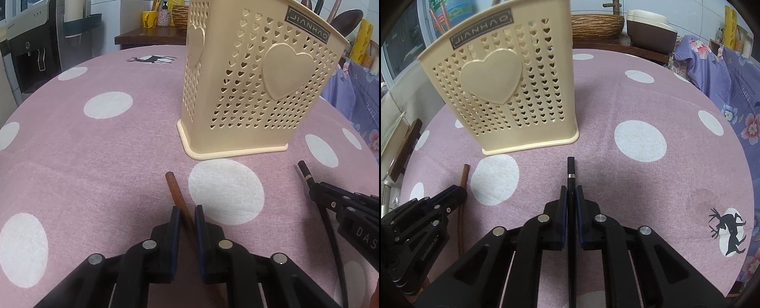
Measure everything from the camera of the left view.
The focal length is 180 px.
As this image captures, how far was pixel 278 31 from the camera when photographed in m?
0.08

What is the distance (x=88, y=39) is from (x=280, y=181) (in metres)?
0.92

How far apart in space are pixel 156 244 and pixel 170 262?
0.01 metres

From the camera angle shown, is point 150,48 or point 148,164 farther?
point 150,48

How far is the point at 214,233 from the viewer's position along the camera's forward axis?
86 millimetres

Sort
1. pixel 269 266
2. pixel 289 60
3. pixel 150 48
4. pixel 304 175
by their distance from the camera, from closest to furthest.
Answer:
1. pixel 269 266
2. pixel 289 60
3. pixel 304 175
4. pixel 150 48

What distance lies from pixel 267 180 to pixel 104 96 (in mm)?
239

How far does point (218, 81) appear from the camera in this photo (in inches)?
4.32

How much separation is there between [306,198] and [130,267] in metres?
0.18

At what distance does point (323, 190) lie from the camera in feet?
0.42

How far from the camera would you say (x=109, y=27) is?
592 millimetres

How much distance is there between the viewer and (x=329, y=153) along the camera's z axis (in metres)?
0.21

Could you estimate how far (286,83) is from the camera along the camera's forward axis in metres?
0.12

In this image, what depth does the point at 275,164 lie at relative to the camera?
177 mm

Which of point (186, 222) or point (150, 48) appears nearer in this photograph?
point (186, 222)

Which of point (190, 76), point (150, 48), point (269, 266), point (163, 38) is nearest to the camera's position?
point (269, 266)

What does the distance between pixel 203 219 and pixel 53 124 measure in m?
0.22

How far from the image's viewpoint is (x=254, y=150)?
0.18 m

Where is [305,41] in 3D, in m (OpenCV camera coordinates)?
(0.084, -0.084, 0.088)

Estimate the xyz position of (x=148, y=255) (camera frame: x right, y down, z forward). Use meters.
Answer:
(-0.018, 0.044, 0.067)

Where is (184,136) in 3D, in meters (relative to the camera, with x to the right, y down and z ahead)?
(-0.006, -0.018, 0.179)

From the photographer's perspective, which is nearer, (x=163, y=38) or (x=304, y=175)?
(x=304, y=175)

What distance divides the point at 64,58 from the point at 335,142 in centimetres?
88.7
